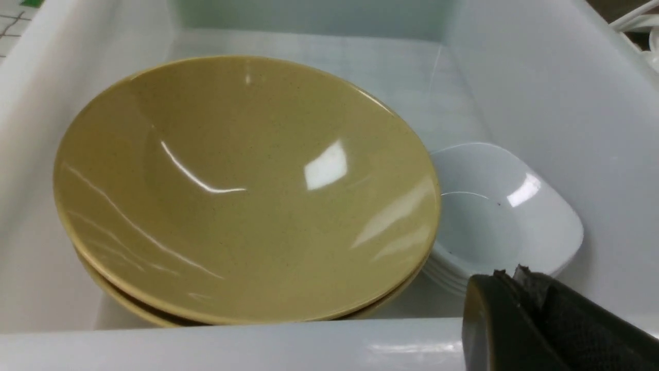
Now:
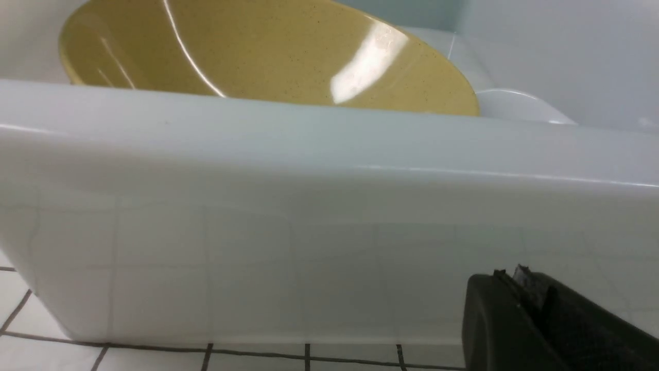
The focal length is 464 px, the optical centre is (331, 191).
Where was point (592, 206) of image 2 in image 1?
out of view
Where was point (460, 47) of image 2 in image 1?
[444, 62]
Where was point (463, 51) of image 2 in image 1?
[447, 68]
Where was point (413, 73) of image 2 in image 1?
[385, 149]
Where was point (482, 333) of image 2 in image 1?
on the gripper
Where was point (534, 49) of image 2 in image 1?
[511, 84]
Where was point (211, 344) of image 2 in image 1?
out of view
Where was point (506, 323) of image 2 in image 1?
on the gripper
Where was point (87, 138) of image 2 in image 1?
out of view
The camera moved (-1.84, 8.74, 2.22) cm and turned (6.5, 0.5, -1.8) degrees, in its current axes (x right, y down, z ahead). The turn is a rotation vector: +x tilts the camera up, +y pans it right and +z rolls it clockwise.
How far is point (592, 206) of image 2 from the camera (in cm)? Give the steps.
Same point in image 1: out of view, so can't triangulate
Estimated depth ≈ 12.7 cm
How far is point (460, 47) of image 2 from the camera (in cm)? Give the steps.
Same point in image 1: (444, 62)
Lens distortion: small
Without the rotation = (444, 62) rotated by (-6.5, -0.5, 1.8) degrees = (440, 121)
Disparity in y = 121 - 47 = 74 px
Pixels from centre = 121 - 191 = -70 px
Depth = (focal length * move down - pixels from centre * move ahead) / disparity = (464 * 8.74 - (-70) * 2.22) / 74 = (4055.36 - (-155.4)) / 74 = 4210.76 / 74 = 56.9 cm
